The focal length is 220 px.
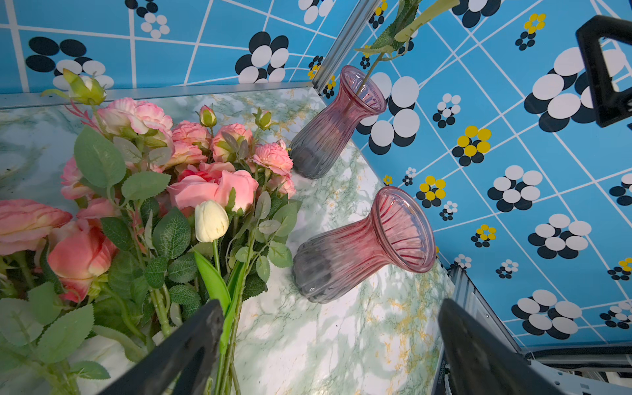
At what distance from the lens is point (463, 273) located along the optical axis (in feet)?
2.267

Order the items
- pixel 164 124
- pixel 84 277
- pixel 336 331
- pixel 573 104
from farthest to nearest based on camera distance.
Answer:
1. pixel 573 104
2. pixel 336 331
3. pixel 164 124
4. pixel 84 277

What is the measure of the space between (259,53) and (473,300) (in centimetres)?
86.4

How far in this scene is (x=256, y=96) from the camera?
1.793 ft

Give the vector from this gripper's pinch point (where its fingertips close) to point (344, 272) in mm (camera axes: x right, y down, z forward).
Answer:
(24, 58, 200)

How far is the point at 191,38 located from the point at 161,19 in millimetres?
54

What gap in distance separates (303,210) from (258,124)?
0.594ft

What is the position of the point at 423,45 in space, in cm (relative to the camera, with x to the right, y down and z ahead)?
(24.9, -33.8, 56.9)

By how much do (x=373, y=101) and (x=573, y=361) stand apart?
31.09 inches

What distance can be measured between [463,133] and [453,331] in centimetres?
60.7

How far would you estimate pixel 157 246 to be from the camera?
24.8 centimetres

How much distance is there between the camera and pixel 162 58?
39.9cm

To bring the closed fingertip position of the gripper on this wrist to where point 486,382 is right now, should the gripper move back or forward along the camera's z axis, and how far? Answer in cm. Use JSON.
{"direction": "back", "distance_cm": 2.7}

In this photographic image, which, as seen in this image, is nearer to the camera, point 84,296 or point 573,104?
point 84,296

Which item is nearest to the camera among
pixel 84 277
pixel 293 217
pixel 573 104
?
pixel 84 277

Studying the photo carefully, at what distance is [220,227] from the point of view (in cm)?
25.9

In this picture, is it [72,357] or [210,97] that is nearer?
[72,357]

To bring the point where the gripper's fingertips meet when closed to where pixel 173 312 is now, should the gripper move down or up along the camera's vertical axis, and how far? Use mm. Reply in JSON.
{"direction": "down", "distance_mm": 79}

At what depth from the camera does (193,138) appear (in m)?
0.343

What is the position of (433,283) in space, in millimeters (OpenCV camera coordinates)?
(282, 242, 586)

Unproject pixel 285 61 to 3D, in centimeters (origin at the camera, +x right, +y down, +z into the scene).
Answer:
(-11.5, -32.4, 61.6)

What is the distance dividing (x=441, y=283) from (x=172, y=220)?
0.646 m

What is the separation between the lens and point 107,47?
1.103 feet

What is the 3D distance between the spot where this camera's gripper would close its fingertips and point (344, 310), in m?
0.352

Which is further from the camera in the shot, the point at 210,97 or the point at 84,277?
the point at 210,97

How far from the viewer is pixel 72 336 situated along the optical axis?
0.200m

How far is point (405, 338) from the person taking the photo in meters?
0.451
